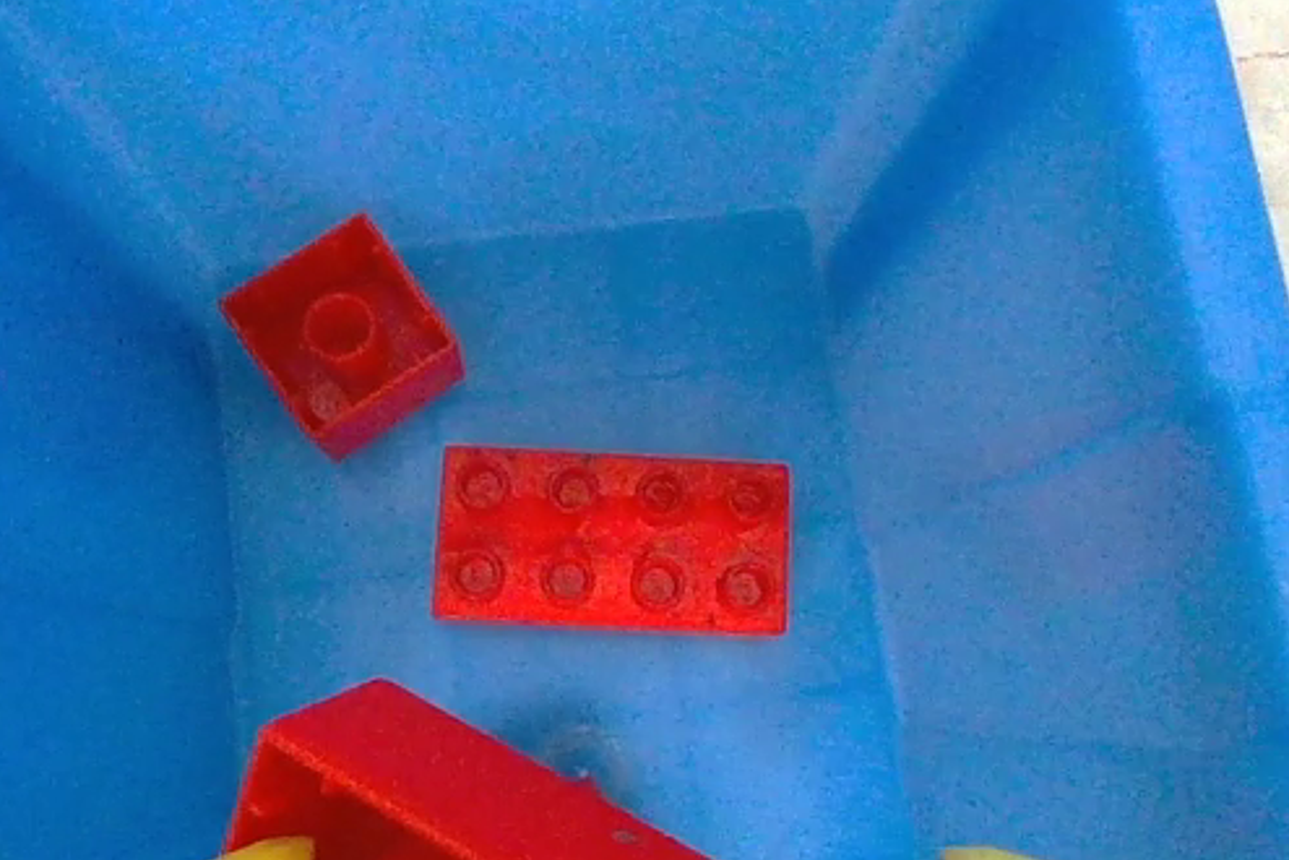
- Estimate the physical length of the flat red brick at (613, 540) from the picture.
- Approx. 6.4 cm.
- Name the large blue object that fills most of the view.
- A blue plastic bin
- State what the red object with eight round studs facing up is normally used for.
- It is a toy brick used for snapping together with others to build things.
- In the real world, how wide is the flat red brick at (613, 540)?
- Approx. 3.2 cm.
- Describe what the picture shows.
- Three red toy building bricks are inside a blue plastic bin, with yellow gripper tips just visible at the bottom edge.
